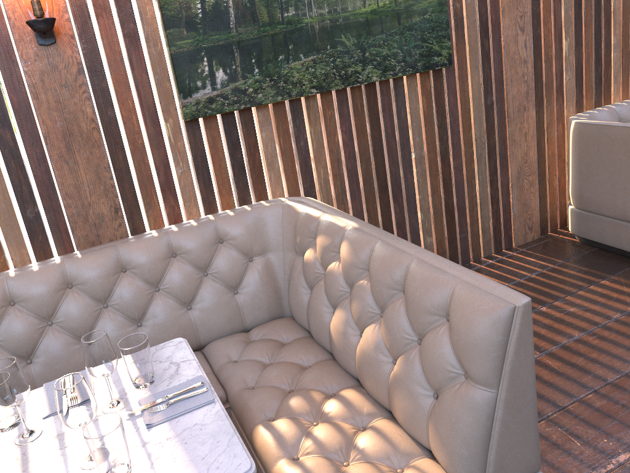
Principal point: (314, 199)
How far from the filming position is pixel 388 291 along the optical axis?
1.97 metres

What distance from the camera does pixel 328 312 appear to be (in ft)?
7.92

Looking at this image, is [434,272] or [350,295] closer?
[434,272]

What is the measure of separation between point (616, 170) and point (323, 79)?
75.8 inches

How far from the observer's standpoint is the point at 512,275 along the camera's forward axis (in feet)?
11.5

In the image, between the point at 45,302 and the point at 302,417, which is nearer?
the point at 302,417

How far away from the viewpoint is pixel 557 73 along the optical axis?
3750 mm

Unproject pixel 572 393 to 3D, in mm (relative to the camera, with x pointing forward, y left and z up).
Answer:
(2374, -1123, -843)

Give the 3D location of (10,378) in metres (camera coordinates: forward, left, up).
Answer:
(1.49, 0.83, -0.49)

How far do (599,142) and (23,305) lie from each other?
3.35 meters

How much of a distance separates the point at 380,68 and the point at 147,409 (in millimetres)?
2188

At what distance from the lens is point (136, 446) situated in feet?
4.81

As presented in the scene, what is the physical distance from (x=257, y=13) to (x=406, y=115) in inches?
43.5

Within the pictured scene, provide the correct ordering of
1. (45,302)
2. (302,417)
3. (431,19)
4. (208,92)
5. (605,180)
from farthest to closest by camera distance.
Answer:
1. (605,180)
2. (431,19)
3. (208,92)
4. (45,302)
5. (302,417)

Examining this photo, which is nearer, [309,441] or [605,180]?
[309,441]

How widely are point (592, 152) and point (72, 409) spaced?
331 centimetres

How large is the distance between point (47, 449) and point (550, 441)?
5.91ft

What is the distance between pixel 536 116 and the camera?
375 centimetres

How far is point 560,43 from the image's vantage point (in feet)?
12.2

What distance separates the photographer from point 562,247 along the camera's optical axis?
3.76 meters

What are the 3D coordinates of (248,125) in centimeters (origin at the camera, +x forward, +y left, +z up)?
(289, 35, 39)

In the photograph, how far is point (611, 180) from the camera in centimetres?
342

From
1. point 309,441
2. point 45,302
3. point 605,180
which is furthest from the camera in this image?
point 605,180
